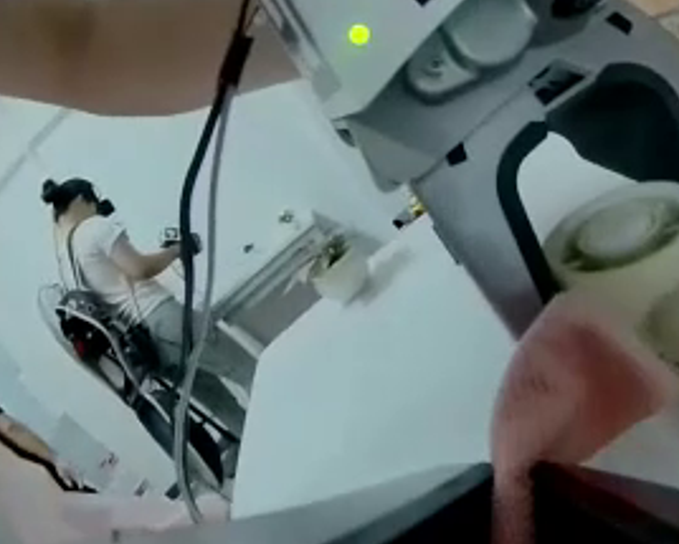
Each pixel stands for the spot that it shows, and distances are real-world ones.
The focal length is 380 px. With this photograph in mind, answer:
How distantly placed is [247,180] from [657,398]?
7.802 ft

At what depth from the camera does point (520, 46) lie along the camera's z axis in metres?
0.089

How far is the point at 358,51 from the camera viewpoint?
3.08 inches

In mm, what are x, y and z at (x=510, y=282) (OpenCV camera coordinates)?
(54, 3, 114)

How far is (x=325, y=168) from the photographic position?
2276 mm

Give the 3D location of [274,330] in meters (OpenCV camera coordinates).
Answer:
(-0.339, 0.297, 2.109)

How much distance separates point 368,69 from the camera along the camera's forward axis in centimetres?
8.0

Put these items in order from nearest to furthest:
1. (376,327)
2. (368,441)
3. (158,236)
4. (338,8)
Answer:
1. (338,8)
2. (368,441)
3. (376,327)
4. (158,236)

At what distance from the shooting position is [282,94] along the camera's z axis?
217.6 centimetres

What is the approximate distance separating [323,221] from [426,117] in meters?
2.281

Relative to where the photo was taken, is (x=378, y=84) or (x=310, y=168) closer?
(x=378, y=84)

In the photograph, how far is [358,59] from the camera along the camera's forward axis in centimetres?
7.9

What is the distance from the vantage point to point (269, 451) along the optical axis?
28.9 cm

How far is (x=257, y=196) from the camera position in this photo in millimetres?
2335

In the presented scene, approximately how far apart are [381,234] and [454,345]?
2189 millimetres

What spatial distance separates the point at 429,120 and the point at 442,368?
5.71 inches

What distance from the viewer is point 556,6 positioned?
3.25 inches

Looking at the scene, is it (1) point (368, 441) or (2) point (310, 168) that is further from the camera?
(2) point (310, 168)

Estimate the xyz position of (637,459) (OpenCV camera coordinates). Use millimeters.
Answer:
(89, 63, 89)

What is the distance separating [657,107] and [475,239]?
0.297 feet

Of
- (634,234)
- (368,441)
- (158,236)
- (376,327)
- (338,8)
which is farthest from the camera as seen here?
(158,236)

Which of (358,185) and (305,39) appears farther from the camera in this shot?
(358,185)

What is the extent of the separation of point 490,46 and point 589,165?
25.9cm
